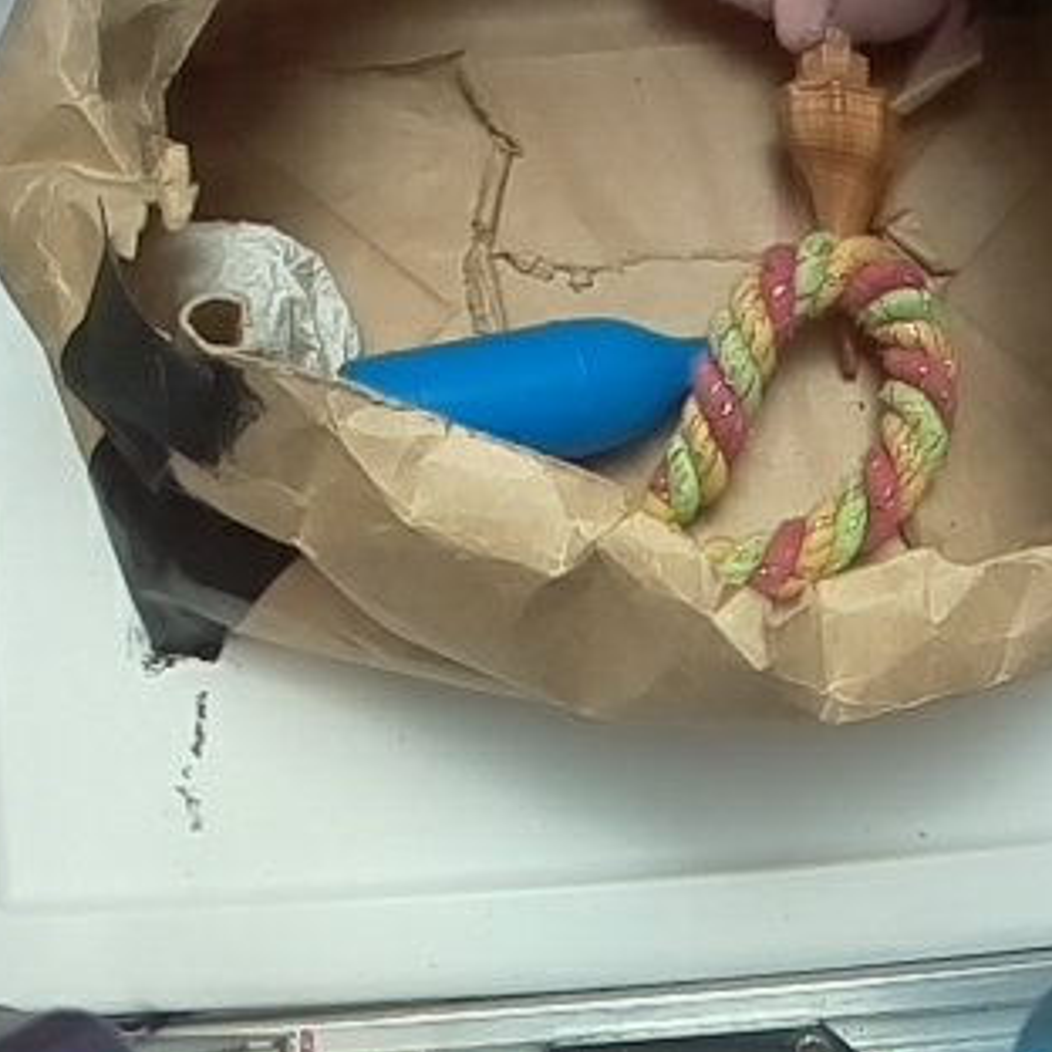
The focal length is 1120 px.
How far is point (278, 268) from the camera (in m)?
0.254
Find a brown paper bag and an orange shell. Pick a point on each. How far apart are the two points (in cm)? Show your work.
Brown paper bag: pixel (500, 558), depth: about 18.5 cm
Orange shell: pixel (837, 150), depth: about 27.0 cm
Difference in the image plane: about 13.7 cm
Depth difference = 27.0 - 18.5 = 8.5 cm
Straight-line distance = sqrt(difference in the image plane^2 + depth difference^2) = sqrt(13.7^2 + 8.5^2) = 16.1 cm
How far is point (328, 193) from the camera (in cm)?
30.0
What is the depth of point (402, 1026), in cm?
28.6
